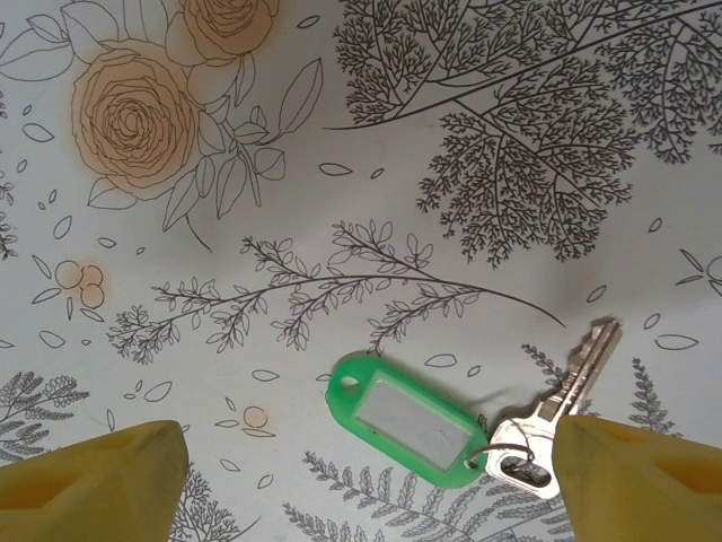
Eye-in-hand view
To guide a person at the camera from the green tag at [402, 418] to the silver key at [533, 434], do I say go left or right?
right
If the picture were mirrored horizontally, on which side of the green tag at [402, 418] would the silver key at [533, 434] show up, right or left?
left
